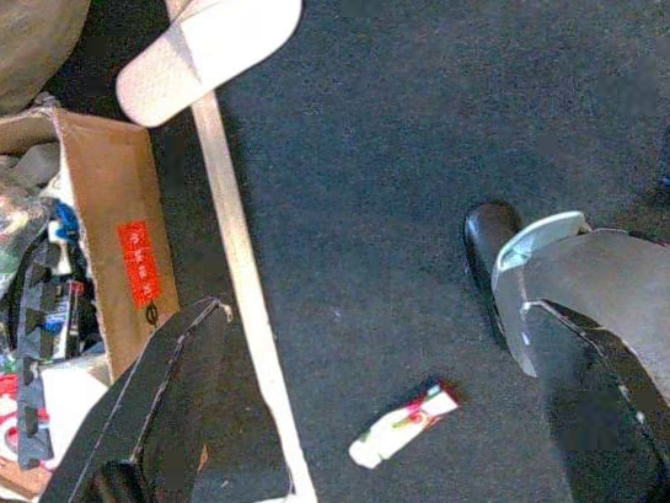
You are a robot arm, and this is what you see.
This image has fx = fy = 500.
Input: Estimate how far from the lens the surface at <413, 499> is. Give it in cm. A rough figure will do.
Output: 66 centimetres
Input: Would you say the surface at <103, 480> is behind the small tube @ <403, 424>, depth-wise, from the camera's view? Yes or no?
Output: no
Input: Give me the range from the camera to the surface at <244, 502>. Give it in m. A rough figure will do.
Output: 0.70 metres
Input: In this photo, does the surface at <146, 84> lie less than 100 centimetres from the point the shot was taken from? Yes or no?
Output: yes
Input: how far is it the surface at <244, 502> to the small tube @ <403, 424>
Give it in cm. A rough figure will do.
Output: 26 centimetres
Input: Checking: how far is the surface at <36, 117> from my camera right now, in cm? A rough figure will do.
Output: 49 centimetres
